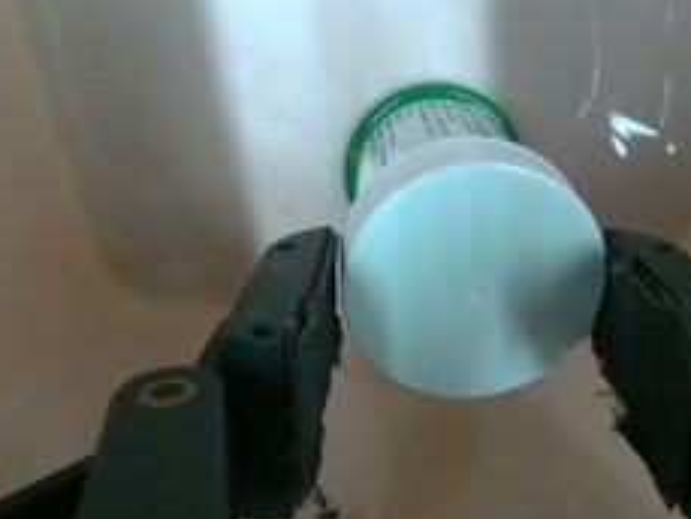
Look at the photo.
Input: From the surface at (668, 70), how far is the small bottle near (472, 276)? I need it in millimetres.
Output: 90 mm
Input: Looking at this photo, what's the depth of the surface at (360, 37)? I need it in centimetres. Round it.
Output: 13 cm
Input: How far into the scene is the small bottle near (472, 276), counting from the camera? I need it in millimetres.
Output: 81 mm
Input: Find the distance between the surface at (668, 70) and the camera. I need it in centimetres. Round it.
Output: 14 cm
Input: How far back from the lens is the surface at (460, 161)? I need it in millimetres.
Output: 78 mm
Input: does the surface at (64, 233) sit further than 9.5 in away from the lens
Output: Nope
